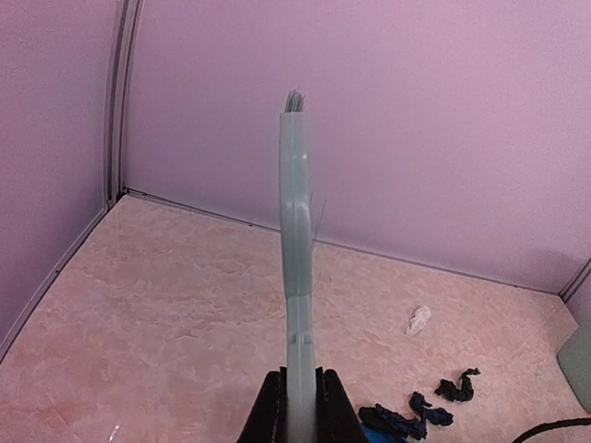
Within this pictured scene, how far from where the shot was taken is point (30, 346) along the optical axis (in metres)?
0.260

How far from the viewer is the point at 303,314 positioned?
101mm

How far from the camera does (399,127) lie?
1.670 feet

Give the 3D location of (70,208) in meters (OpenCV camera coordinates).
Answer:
(-0.360, -0.022, 0.434)

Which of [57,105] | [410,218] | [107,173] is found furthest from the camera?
[410,218]

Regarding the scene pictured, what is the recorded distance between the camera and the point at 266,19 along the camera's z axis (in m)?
0.421

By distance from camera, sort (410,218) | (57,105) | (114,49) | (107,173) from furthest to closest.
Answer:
(410,218) > (107,173) > (114,49) > (57,105)

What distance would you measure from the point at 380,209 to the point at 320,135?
0.183 metres

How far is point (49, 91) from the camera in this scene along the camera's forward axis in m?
0.298

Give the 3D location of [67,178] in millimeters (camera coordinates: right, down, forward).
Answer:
(-345, -66, 406)

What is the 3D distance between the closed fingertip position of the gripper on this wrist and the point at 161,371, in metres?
0.280

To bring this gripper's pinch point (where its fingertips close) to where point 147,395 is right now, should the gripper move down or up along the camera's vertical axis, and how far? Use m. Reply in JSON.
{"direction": "down", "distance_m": 0.126}

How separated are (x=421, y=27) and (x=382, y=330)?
18.40 inches

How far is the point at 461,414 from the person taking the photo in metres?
0.347

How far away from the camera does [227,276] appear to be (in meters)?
0.457

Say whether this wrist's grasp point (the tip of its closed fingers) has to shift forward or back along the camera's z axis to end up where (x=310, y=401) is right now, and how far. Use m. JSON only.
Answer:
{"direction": "back", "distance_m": 0.018}

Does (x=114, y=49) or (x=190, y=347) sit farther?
(x=114, y=49)

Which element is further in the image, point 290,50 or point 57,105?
point 290,50

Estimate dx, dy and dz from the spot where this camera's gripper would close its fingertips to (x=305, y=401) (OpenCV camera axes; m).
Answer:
(0.001, -0.004, -0.018)

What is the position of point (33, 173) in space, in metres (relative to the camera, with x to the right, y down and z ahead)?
(-0.331, -0.062, 0.315)

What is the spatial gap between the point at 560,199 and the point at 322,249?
56.1 centimetres

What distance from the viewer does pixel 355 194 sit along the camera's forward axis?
57.8 cm

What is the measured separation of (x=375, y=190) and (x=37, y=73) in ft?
1.799

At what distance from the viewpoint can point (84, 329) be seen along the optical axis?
30.8 cm

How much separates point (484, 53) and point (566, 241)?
536 mm

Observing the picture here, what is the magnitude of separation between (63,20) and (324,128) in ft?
1.372

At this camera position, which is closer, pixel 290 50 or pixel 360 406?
pixel 360 406
